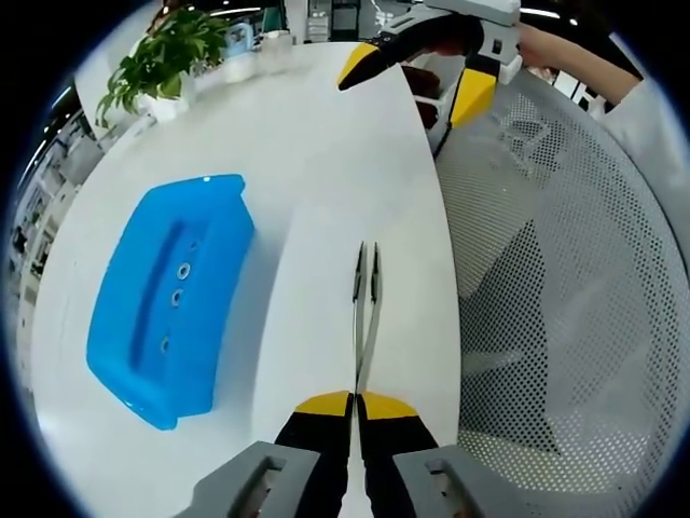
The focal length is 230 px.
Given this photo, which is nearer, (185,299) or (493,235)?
(185,299)

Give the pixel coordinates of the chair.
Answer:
(561, 281)

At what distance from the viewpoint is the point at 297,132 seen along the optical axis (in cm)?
24.3

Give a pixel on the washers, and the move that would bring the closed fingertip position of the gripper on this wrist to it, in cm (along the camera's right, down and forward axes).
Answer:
(184, 271), offset (-15.4, -6.8, 4.0)

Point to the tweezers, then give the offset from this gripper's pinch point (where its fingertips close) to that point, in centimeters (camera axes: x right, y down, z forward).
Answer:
(374, 310), offset (0.8, -3.9, 3.9)

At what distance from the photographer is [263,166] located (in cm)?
21.2

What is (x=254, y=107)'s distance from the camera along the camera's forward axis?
28.9 cm

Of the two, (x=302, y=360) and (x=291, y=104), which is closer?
(x=302, y=360)

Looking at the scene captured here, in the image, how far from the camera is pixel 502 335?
0.503 feet

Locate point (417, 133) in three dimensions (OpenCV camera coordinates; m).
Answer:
(0.081, -0.202, 0.253)

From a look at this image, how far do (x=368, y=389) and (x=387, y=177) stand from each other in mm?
189

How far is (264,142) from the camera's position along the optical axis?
0.23 metres

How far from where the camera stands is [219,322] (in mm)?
134

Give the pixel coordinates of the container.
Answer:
[122, 366]

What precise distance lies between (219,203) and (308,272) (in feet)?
0.32

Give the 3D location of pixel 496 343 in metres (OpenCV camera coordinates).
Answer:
(0.111, 0.050, 0.154)

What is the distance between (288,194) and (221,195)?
0.07m

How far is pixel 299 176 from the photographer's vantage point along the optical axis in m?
0.20

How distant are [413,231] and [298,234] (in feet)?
0.31

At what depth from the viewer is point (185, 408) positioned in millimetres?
89

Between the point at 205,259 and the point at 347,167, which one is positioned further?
the point at 347,167
